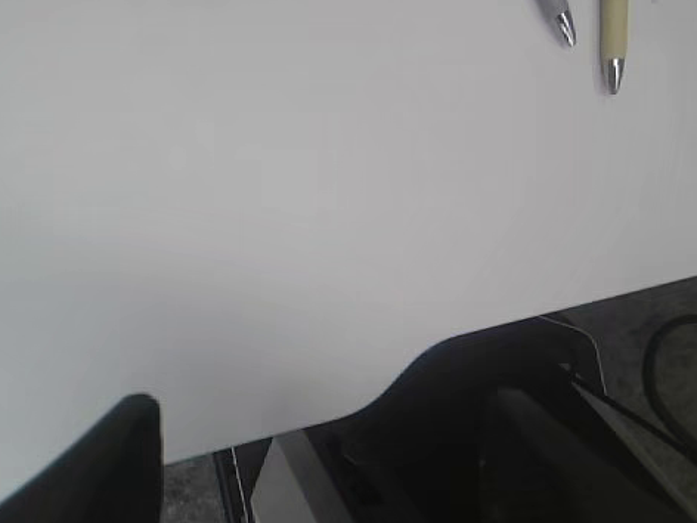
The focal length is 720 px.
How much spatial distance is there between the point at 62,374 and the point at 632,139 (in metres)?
0.294

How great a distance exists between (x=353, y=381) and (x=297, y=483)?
21.36 inches

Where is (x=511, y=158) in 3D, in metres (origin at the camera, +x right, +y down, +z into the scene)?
(0.079, -0.050, 0.357)

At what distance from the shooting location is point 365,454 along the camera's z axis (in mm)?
732

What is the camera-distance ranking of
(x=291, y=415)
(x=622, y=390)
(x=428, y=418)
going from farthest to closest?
(x=622, y=390), (x=428, y=418), (x=291, y=415)

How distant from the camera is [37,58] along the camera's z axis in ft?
1.008

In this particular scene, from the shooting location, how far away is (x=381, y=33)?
0.340 m

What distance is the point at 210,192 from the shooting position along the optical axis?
32.5 centimetres

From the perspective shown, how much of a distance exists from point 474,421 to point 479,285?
1.375 feet

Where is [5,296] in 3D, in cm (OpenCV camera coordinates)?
(-14.8, 1.5, 30.7)

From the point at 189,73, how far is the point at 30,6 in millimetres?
72

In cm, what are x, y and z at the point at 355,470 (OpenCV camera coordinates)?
(0.7, 21.8, 76.4)

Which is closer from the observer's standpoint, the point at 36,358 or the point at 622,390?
the point at 36,358

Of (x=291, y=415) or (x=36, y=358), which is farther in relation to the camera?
(x=291, y=415)

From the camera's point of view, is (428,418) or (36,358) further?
(428,418)

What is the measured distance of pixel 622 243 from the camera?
373mm

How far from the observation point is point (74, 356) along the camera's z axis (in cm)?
31.4

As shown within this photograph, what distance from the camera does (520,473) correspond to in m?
0.103

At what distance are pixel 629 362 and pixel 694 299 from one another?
0.158 m

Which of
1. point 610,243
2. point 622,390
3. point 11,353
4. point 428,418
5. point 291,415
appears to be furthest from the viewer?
point 622,390

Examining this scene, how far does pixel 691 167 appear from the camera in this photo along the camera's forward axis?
0.380m

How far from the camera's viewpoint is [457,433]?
73.2 centimetres

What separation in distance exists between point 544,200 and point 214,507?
0.854 m
